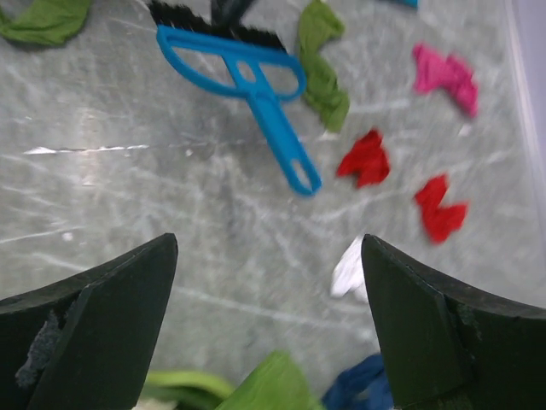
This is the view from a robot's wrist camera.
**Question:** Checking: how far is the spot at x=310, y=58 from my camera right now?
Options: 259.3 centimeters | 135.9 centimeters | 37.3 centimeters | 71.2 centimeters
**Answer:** 37.3 centimeters

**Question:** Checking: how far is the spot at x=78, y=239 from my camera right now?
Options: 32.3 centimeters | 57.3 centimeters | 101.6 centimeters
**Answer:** 32.3 centimeters

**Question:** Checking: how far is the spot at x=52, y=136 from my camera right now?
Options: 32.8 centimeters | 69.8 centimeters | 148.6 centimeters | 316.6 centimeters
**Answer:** 32.8 centimeters

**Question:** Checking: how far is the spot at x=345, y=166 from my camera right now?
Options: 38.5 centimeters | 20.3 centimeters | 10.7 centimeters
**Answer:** 38.5 centimeters

